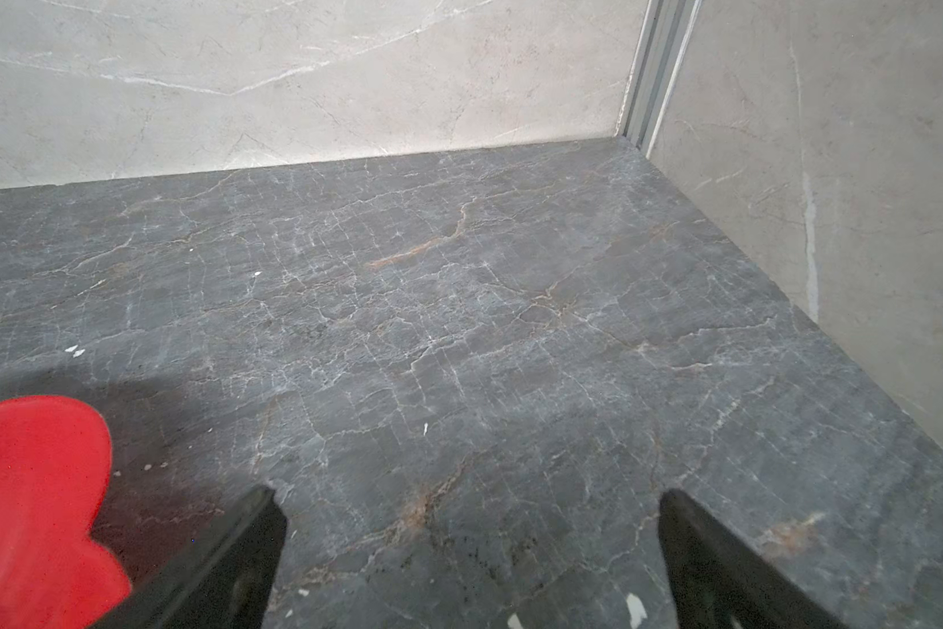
Is the red flower-shaped fruit bowl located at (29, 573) less than 41 cm from where the fingers end? Answer yes or no. yes
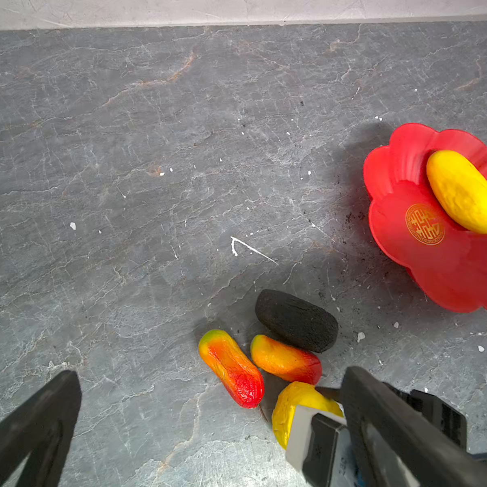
Is the yellow fruit located at (470, 203) less than 28 cm from where the fingers end? Answer yes or no. no
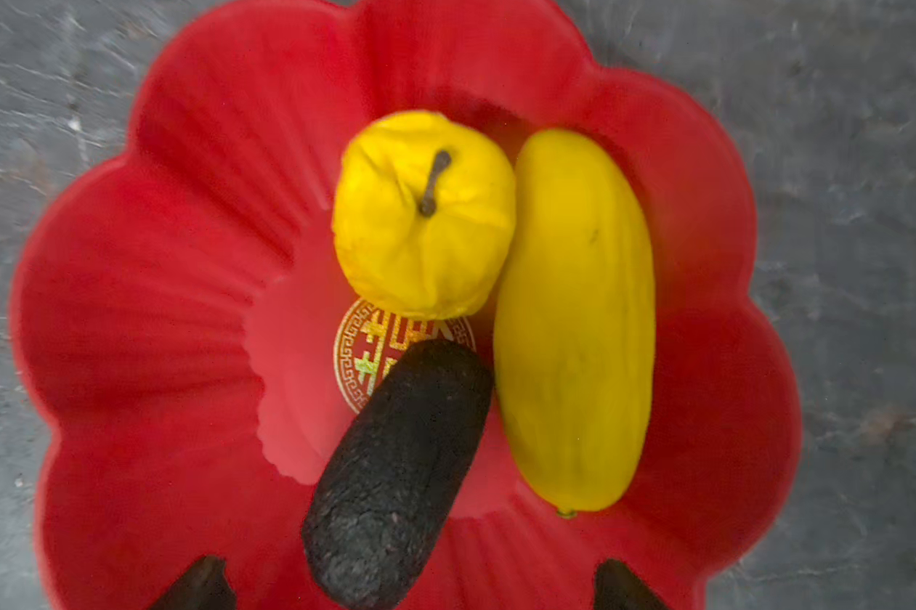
Is the yellow fruit located at (574, 306) less than 4.4 cm from where the fingers end? Answer yes or no. no
